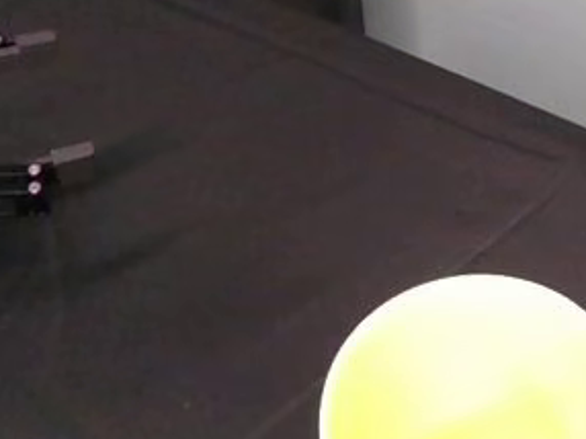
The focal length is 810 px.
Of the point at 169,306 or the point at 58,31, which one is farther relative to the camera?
the point at 58,31

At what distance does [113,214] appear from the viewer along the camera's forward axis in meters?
0.52

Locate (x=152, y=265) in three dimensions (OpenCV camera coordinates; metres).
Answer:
(-0.078, 0.026, 0.479)

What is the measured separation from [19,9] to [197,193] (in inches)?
14.92

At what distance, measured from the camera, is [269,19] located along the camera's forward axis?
0.70m

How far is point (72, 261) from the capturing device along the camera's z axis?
0.49 metres

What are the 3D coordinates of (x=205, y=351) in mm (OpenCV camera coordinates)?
(-42, 67, 420)

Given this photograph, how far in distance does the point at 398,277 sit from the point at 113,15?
17.40 inches

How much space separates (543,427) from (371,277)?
0.27m

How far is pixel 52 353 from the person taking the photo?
43.9 cm

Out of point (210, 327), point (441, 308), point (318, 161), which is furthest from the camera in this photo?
point (318, 161)

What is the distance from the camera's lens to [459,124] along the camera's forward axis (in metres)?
0.54

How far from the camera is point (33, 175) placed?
0.38 meters

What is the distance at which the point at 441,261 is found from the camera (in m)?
0.44

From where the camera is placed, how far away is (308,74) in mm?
622

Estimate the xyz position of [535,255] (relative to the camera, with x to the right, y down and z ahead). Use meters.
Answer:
(0.133, 0.020, 0.429)

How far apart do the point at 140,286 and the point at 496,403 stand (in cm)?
32.1

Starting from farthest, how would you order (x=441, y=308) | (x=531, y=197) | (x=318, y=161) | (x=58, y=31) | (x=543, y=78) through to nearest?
(x=543, y=78) → (x=58, y=31) → (x=318, y=161) → (x=531, y=197) → (x=441, y=308)

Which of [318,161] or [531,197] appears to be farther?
[318,161]

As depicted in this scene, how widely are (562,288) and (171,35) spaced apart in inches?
16.90

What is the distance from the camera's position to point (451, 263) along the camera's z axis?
437 mm

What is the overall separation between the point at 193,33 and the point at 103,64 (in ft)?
0.26

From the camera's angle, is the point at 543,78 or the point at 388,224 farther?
the point at 543,78
